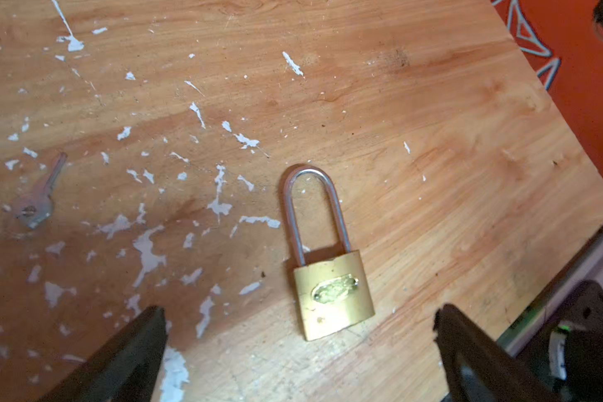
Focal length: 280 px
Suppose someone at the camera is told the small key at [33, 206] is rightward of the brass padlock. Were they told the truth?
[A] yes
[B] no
B
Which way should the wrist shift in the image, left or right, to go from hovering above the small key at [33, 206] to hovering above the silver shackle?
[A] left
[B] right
B
